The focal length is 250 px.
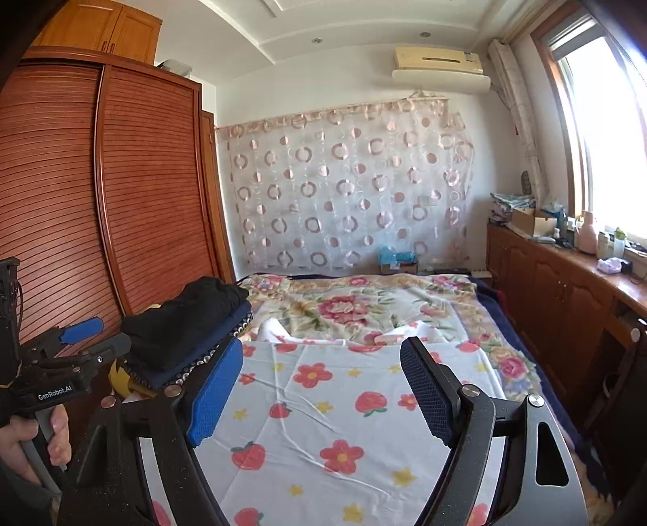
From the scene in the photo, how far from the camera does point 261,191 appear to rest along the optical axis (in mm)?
2112

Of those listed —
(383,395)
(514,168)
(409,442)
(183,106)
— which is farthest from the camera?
(514,168)

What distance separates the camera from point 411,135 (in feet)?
5.593

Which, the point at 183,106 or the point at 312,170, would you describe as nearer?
the point at 183,106

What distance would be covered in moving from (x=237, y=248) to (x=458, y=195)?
2.084 metres

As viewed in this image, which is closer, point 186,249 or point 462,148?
point 186,249

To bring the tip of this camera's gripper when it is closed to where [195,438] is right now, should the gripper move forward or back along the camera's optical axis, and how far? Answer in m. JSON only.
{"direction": "back", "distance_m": 0.068}

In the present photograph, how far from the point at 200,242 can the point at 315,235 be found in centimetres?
110.8

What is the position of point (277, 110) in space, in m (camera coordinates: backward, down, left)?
(-1.820, -1.436, 0.390)

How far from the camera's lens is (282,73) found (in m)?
1.683

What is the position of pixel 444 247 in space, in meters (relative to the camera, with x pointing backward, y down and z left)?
(-1.962, -0.240, -1.044)

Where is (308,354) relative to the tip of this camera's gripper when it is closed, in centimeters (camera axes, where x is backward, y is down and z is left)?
(-37.1, 12.6, 2.9)

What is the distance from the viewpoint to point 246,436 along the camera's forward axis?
12.14 inches

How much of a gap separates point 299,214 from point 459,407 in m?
2.148

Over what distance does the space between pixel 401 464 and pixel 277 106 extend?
237.8cm

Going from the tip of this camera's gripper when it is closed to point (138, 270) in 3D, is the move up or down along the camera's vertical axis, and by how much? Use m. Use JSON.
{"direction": "up", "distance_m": 0.059}

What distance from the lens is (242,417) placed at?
1.129 ft

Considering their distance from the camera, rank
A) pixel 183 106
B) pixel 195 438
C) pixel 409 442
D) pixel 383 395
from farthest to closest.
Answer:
pixel 183 106, pixel 383 395, pixel 409 442, pixel 195 438

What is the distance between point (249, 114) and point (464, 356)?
236.2 cm

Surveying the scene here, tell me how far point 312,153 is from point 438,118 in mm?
1122

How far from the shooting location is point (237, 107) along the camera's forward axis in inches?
72.87

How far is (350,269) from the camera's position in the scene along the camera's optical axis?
86.92 inches

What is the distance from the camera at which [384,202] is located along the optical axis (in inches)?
76.81

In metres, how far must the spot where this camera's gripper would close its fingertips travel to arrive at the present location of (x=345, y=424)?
0.268

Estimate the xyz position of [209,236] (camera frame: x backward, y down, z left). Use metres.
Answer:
(-1.320, -0.220, 0.643)

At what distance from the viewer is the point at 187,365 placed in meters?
0.374

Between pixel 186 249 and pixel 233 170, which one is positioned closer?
pixel 186 249
